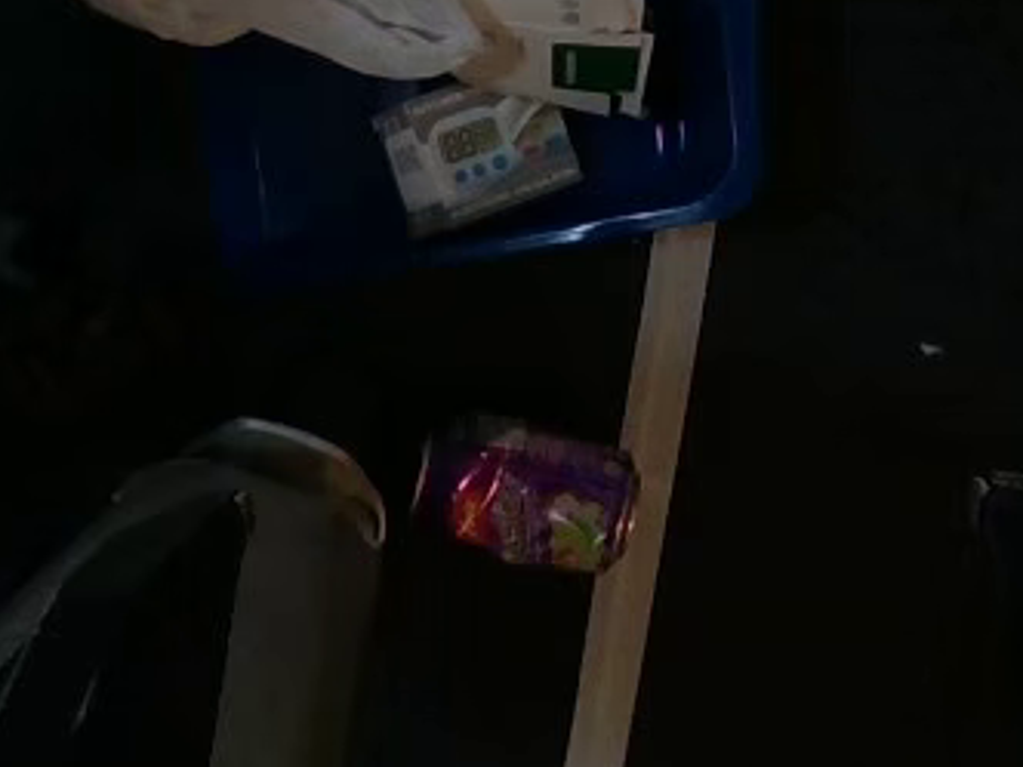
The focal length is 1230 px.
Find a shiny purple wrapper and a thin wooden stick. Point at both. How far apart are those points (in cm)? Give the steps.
Shiny purple wrapper: at (531, 494), depth ≈ 58.4 cm
Thin wooden stick: at (611, 626), depth ≈ 63.8 cm
Gap in the image plane ≈ 8.9 cm
Depth gap = 63.8 - 58.4 = 5.4 cm
Distance = √(gap in the image plane² + depth gap²) = √(8.9² + 5.4²) = 10.4 cm
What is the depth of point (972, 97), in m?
0.629
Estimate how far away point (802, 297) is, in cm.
63.2
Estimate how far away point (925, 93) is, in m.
0.629
